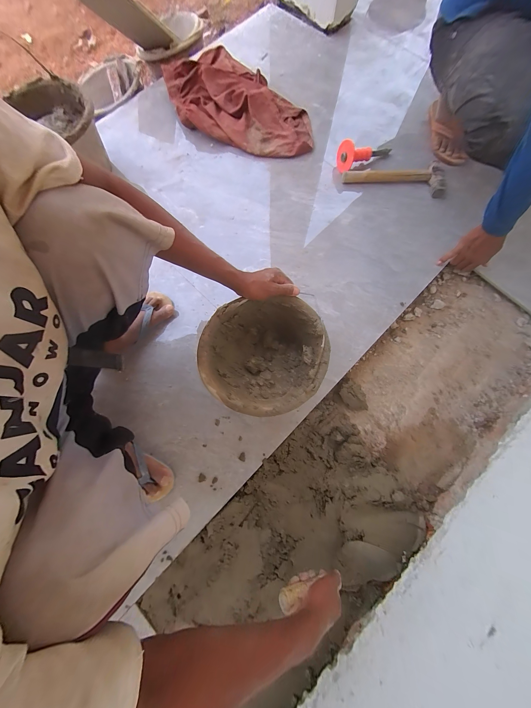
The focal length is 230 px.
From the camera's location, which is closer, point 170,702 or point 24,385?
point 24,385

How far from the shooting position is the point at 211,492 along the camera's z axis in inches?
22.08

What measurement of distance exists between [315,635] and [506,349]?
2.663 ft

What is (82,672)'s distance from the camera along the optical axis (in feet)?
0.574

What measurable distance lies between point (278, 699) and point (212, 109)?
1.638 meters

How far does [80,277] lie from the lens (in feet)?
0.833

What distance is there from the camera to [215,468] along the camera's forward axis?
572mm

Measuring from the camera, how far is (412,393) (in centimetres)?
64.5

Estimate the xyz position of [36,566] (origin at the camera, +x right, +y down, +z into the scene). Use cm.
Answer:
(-17.1, 16.0, 17.5)

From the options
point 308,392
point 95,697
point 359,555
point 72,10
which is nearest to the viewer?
point 95,697

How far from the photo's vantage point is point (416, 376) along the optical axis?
2.159 feet

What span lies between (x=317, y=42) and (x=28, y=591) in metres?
1.625

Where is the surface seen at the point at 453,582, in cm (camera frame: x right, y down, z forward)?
(32.5, 39.4, 40.2)

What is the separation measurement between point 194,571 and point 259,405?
0.438 m

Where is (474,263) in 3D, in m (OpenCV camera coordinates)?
(0.576, -0.249, 0.643)

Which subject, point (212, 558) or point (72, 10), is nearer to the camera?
point (212, 558)

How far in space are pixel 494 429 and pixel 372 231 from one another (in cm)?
64.3

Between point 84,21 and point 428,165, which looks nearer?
point 428,165

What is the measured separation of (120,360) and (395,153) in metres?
1.049

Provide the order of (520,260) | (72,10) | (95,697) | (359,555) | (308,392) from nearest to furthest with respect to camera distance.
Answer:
1. (95,697)
2. (308,392)
3. (359,555)
4. (520,260)
5. (72,10)

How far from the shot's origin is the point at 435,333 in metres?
0.686

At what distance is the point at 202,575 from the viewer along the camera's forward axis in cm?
53.6

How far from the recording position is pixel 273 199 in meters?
0.760
